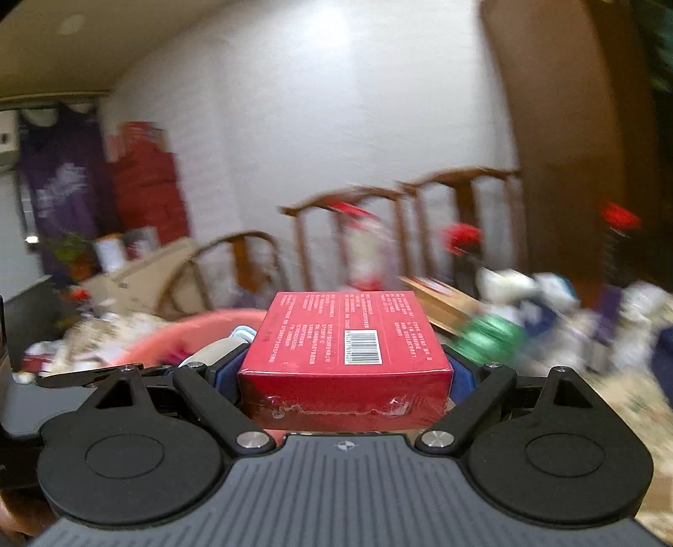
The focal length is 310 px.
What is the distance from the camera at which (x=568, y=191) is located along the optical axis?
2.759 ft

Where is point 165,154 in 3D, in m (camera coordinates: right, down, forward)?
(-1.029, -0.673, 1.459)

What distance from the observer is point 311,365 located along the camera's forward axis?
10.7 centimetres

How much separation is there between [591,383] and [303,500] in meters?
0.406

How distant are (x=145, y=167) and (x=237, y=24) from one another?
2.955 ft

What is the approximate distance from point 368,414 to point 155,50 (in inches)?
87.52

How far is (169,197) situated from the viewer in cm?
149.2

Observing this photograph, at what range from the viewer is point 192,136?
4.881 feet

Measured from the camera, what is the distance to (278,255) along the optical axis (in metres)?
1.291

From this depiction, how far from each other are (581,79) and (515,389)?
896 millimetres

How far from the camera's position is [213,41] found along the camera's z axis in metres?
1.248

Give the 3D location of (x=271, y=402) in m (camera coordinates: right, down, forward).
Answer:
(-0.028, 0.046, 0.105)

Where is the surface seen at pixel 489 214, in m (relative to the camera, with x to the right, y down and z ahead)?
(0.634, -0.267, 1.301)

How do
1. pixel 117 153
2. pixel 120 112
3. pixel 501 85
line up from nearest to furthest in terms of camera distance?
pixel 501 85, pixel 117 153, pixel 120 112

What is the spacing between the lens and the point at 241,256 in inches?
60.66

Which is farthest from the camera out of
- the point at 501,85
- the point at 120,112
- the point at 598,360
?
the point at 120,112

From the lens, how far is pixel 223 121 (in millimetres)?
1423

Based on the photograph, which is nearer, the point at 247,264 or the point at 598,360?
the point at 598,360

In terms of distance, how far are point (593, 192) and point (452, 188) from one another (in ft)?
1.873

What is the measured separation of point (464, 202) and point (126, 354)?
1.178 metres

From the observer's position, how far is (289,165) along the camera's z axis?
141.7 centimetres

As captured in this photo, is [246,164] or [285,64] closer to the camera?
[285,64]

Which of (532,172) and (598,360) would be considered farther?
(532,172)
